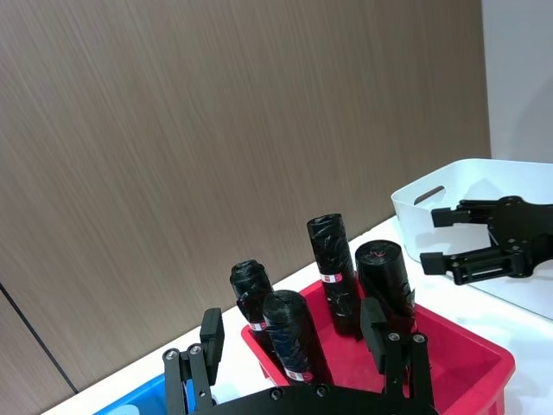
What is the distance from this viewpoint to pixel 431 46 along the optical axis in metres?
0.712

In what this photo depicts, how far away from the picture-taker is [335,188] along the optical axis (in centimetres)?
66.8

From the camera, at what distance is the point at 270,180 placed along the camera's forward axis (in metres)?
0.601

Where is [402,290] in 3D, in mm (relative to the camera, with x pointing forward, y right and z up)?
(324, 118, -85)

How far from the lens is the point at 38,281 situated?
468mm

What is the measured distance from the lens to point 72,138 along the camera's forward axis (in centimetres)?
45.6

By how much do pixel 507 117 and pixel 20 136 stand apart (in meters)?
0.956

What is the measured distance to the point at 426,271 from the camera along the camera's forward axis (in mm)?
285

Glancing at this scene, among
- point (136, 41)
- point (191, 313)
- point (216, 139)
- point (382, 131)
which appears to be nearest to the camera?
point (136, 41)

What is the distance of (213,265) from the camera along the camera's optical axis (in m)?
0.582

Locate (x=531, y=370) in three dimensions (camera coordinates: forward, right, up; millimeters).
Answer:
(352, 264, -175)

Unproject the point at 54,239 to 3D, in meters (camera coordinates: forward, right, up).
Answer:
(0.468, -0.311, -0.051)

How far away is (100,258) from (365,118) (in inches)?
20.82

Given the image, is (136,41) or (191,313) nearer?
(136,41)

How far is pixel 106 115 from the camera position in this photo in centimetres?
46.9

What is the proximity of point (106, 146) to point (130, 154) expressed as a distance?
0.108 feet

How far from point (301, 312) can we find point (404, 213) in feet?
1.014

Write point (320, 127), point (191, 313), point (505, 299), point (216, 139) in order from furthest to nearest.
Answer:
point (320, 127) > point (191, 313) > point (216, 139) > point (505, 299)

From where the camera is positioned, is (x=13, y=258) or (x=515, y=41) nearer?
(x=13, y=258)

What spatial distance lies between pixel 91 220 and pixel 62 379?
0.246m

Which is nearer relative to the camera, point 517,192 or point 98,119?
point 98,119

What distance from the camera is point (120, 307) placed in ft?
1.720

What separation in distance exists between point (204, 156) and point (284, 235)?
209 mm
